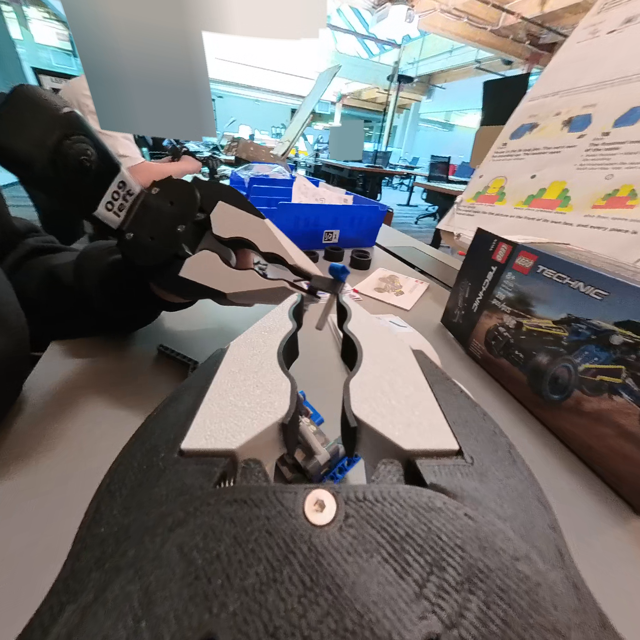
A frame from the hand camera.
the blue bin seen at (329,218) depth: 596 mm
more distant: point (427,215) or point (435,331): Point (427,215)
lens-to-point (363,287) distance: 478 mm
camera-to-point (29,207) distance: 2990 mm
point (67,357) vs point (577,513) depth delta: 71 mm
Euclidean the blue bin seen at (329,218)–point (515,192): 336 mm
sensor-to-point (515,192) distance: 399 mm
